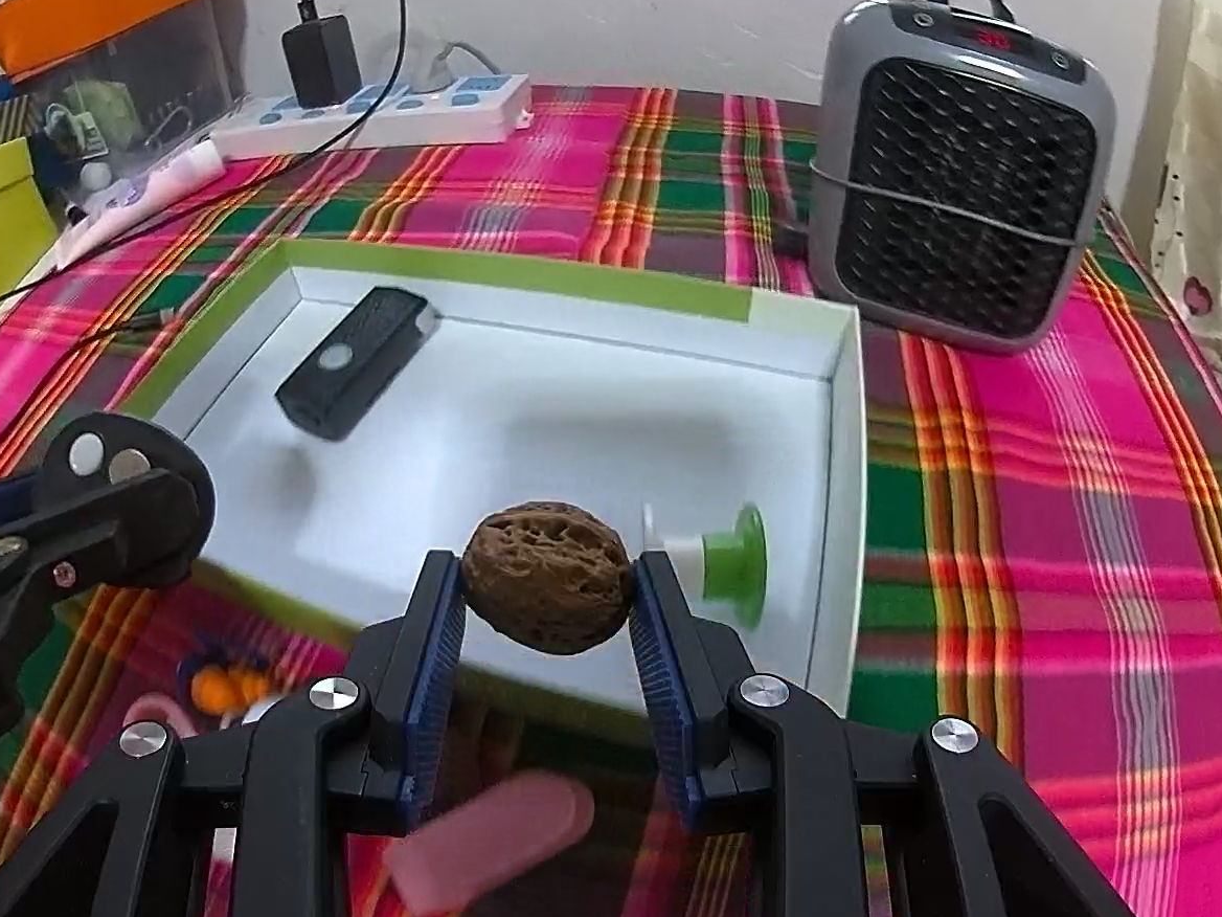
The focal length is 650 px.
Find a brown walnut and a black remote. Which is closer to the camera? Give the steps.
Brown walnut: at (547, 576), depth ≈ 10.5 cm
Black remote: at (357, 361), depth ≈ 21.9 cm
Depths: 10.5 < 21.9
Closer to the camera: brown walnut
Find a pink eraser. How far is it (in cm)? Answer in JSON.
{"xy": [488, 848], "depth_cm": 11.2}
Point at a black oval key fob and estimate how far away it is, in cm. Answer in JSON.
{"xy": [127, 461], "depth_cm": 12.9}
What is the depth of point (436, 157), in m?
0.383
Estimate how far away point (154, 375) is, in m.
0.209
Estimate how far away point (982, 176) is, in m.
0.175
